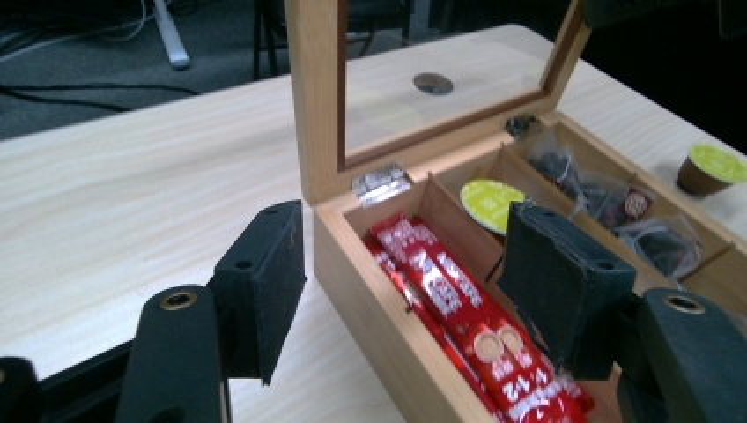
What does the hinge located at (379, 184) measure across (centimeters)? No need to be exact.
2 centimeters
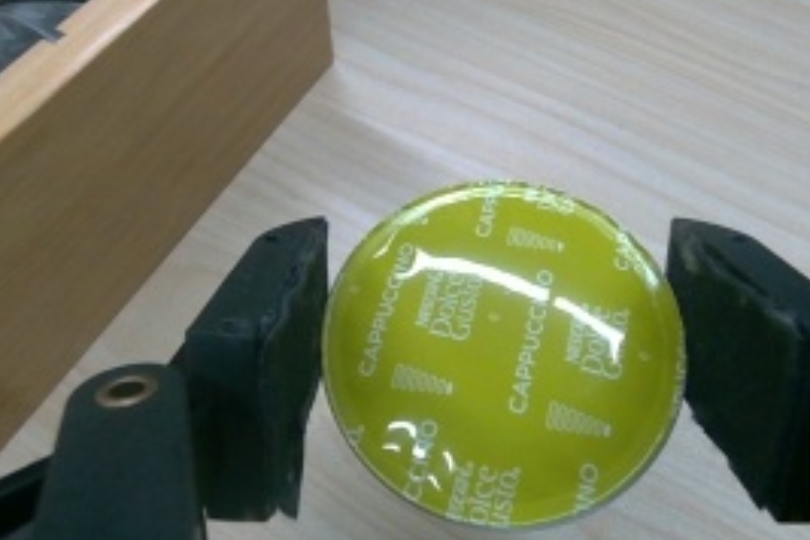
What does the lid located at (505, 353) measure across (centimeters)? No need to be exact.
4 centimeters
